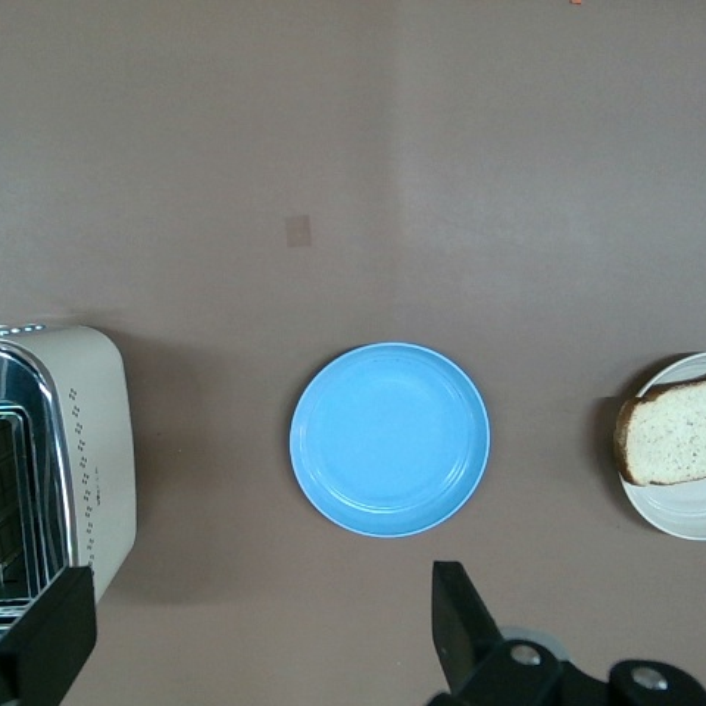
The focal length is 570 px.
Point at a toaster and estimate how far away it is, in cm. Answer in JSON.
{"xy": [25, 403], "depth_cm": 38.9}
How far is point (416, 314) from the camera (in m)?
0.570
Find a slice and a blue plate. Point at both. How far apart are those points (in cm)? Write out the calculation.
Slice: at (675, 433), depth ~ 55.8 cm
Blue plate: at (391, 437), depth ~ 57.9 cm
Gap in the image plane ~ 27.8 cm
Depth gap = 57.9 - 55.8 = 2.1 cm
Straight-line distance = sqrt(gap in the image plane**2 + depth gap**2) = sqrt(27.8**2 + 2.1**2) = 27.9 cm
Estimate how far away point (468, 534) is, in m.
0.601
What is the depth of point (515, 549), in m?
0.604
